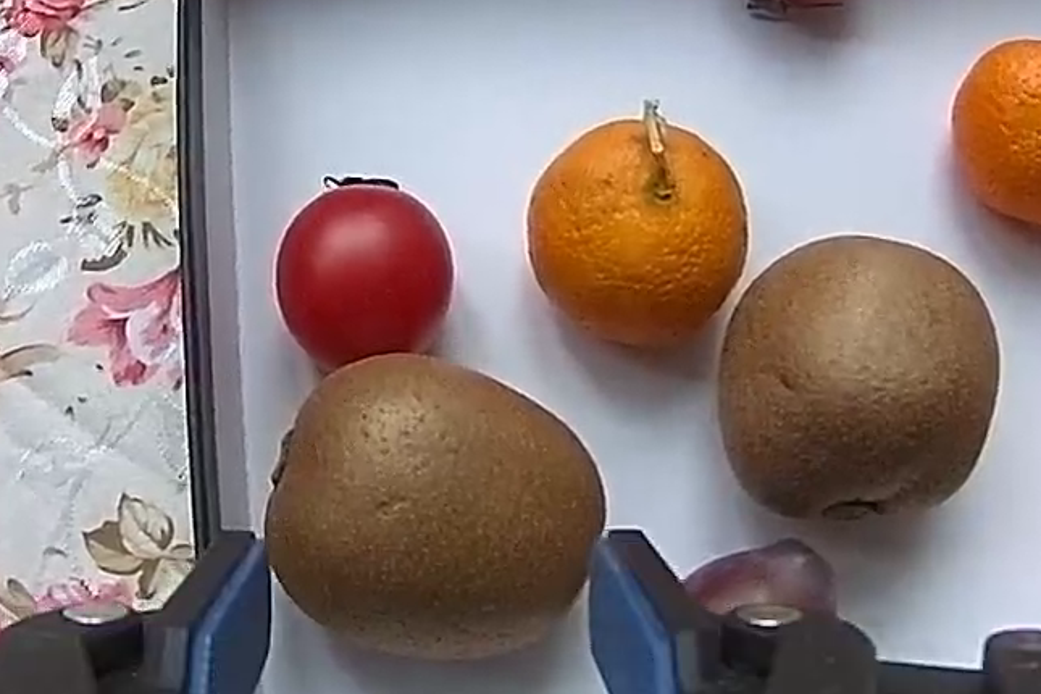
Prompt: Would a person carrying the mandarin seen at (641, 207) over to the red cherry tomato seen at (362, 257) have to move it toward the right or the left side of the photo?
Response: Left

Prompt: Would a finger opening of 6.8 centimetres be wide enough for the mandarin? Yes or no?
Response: Yes

